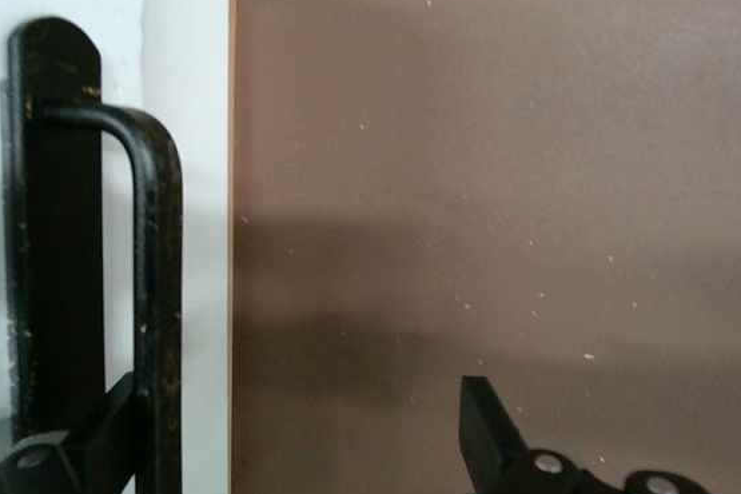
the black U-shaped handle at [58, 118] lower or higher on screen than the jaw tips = Higher.
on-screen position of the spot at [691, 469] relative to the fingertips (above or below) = Below.
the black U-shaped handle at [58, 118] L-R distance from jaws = 0.06 m to the left.
